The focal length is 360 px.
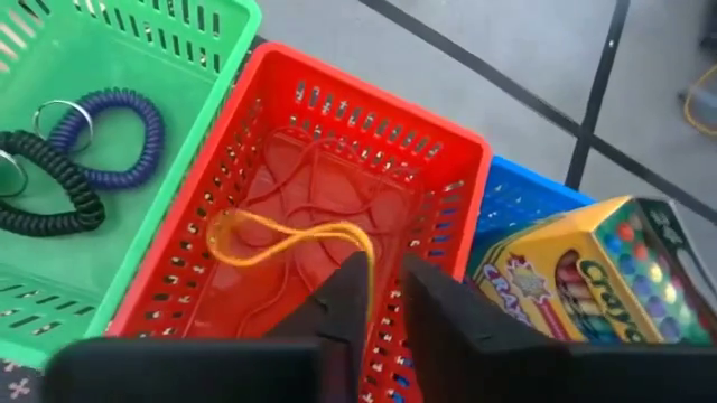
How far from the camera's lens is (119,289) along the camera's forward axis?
4.52 inches

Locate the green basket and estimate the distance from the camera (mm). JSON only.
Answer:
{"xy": [157, 45], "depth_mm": 185}

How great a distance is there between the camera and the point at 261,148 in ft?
0.615

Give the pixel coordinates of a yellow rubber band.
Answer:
(285, 242)

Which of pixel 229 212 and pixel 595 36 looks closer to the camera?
pixel 229 212

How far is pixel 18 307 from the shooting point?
5.25 inches

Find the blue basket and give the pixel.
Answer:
(521, 196)

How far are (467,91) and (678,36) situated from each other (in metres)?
1.397

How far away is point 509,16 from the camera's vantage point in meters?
1.604

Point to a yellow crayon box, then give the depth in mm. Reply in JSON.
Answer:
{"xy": [583, 279], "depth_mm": 136}

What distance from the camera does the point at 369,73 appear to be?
134.3cm

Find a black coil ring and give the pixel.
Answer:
(46,191)

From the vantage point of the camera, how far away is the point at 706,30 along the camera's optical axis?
1.962 m

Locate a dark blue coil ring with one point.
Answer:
(118, 133)

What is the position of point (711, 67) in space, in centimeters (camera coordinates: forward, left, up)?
(190.4, -188.8, 71.7)

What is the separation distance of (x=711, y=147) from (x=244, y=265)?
244.1 cm

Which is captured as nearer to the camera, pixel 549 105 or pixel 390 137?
pixel 390 137

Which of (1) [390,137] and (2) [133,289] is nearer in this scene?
(2) [133,289]

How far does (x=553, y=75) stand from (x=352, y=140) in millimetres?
1748

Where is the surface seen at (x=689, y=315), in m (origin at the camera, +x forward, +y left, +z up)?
(0.121, -0.112, -0.038)

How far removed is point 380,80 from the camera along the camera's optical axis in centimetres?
135.1

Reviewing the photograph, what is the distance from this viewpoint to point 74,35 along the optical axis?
181mm

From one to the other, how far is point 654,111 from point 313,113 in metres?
2.167
